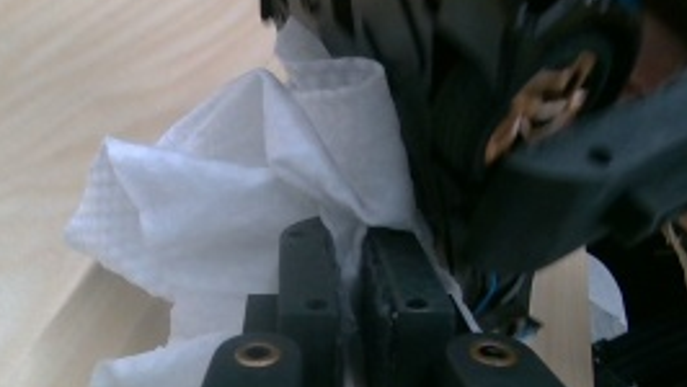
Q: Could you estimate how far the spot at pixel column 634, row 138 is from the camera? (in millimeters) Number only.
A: 75
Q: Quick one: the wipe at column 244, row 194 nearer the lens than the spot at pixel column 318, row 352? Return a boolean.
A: false
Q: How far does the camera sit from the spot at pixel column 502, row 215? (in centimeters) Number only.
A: 7.7
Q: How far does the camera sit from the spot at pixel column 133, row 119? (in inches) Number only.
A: 8.7
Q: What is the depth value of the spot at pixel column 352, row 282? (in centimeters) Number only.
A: 9.6
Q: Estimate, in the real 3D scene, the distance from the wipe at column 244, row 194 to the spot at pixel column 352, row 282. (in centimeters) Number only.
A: 2.5
